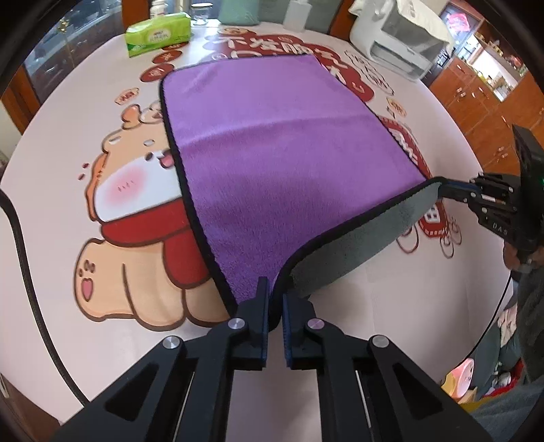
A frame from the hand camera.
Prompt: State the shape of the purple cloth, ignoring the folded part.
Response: It is roughly rectangular.

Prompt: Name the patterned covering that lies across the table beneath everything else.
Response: A floral tablecloth

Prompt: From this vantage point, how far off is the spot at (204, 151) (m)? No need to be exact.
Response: 0.17 meters

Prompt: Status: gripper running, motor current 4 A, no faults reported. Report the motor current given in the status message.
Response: The motor current is 4 A.

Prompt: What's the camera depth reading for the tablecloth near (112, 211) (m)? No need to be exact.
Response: 0.14 meters

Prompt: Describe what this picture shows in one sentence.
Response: A black gripper is holding the edge of a purple cloth with a dark border that is spread out on a table with a floral tablecloth.

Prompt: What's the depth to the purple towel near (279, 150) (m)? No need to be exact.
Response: 0.19 meters

